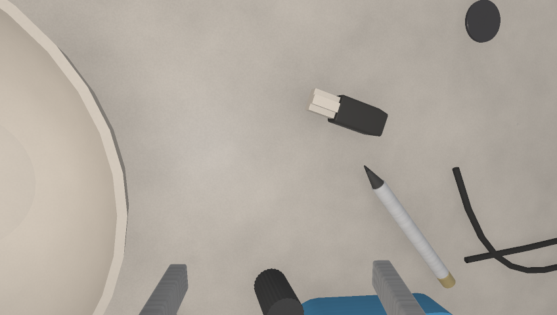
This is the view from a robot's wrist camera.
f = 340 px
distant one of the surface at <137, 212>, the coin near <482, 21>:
the coin near <482, 21>
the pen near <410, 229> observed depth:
19.9 cm
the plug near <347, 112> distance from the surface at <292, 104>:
3.0 cm
